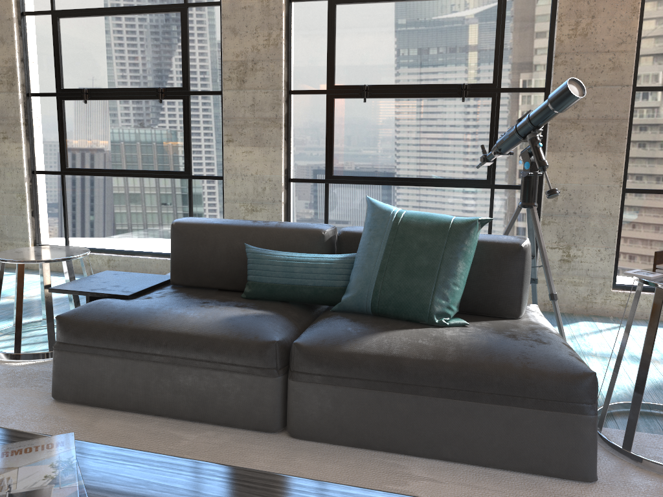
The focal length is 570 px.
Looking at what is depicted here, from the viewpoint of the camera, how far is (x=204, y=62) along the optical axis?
13.9 ft

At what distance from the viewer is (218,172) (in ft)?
14.3

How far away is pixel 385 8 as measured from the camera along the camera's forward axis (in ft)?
12.6

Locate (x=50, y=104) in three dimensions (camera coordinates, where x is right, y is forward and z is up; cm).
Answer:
(-227, 463, 116)

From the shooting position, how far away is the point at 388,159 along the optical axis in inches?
157

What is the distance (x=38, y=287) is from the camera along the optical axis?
421cm

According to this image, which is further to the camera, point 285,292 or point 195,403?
point 285,292

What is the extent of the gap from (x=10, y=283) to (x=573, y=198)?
4052 mm

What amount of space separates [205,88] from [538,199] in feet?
8.21

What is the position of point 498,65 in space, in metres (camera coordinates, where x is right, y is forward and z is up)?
(1.08, 3.71, 1.19)

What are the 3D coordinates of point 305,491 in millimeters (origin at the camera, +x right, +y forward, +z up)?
(-55, 1201, -508)

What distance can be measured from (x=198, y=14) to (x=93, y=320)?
2767mm

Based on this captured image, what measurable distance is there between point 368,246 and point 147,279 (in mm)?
1163

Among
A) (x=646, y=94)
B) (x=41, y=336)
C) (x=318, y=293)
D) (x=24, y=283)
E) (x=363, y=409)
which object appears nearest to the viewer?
(x=363, y=409)

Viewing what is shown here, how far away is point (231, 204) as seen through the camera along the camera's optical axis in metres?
4.28

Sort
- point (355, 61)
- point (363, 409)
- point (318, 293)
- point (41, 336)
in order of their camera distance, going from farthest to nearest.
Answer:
1. point (355, 61)
2. point (41, 336)
3. point (318, 293)
4. point (363, 409)

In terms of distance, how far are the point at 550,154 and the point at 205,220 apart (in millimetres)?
2243

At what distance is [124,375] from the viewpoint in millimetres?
2210

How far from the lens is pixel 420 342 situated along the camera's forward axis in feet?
6.49

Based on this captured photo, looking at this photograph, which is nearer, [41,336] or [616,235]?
[41,336]

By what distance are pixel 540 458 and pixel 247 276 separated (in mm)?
1433

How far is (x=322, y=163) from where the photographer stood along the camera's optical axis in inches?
162

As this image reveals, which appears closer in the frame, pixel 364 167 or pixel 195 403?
pixel 195 403
